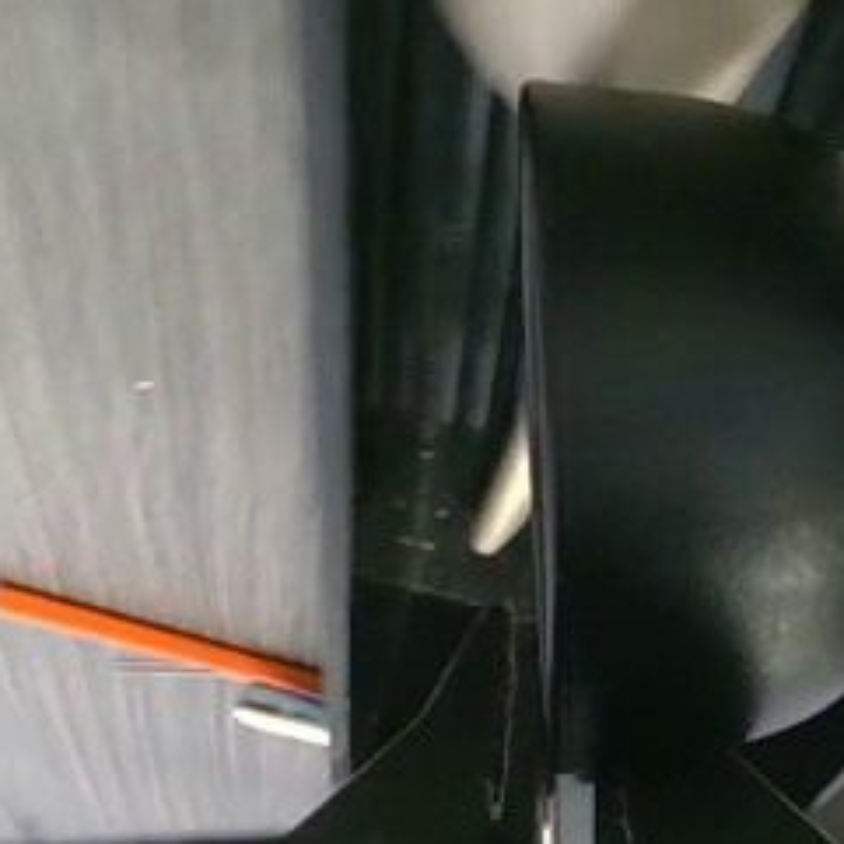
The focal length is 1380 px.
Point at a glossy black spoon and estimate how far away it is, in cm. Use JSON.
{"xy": [726, 407], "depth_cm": 8.8}
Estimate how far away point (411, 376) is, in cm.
21.3
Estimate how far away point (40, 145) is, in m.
0.194
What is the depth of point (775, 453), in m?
0.090
